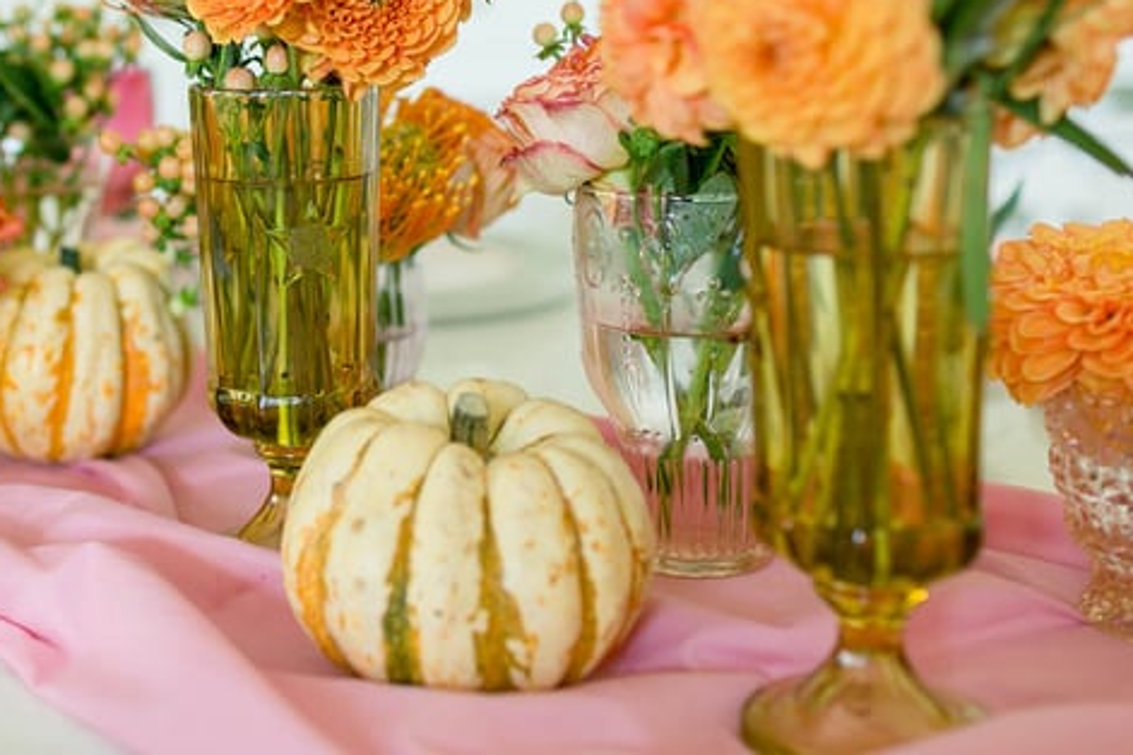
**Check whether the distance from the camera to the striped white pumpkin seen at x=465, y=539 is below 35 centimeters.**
No

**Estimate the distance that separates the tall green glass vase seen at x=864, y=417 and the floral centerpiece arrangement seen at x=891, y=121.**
Around 8.4 centimeters

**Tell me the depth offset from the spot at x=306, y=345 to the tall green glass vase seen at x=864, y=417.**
Around -18.5 centimeters

